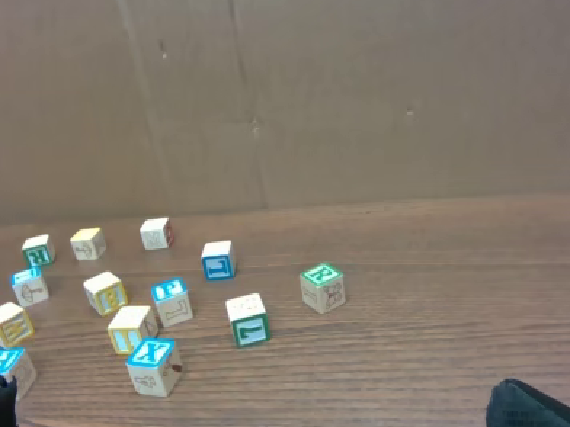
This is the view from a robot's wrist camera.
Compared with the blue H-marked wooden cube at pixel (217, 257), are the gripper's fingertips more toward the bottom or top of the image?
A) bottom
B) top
A) bottom
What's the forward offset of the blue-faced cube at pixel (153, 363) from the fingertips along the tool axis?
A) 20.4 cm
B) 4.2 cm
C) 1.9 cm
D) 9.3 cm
A) 20.4 cm
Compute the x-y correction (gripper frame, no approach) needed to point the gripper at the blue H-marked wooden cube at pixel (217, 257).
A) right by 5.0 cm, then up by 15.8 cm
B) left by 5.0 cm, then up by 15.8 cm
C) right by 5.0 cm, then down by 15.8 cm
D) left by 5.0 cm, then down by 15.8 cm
D) left by 5.0 cm, then down by 15.8 cm
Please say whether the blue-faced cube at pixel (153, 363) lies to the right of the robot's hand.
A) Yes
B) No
B) No
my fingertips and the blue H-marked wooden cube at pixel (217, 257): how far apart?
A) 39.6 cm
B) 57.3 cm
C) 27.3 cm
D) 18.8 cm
A) 39.6 cm
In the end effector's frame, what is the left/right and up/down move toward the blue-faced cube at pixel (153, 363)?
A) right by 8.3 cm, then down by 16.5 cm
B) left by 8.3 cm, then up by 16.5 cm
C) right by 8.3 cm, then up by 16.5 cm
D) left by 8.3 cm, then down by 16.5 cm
D) left by 8.3 cm, then down by 16.5 cm
